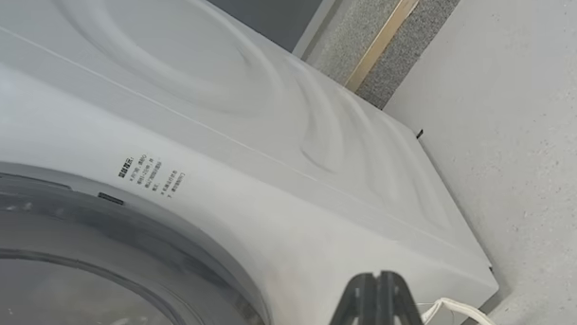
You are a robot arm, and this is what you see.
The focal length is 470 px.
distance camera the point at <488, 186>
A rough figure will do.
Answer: 69 centimetres.
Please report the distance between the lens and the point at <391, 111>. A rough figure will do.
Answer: 107 centimetres.
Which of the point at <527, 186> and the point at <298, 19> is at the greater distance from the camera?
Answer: The point at <298, 19>.
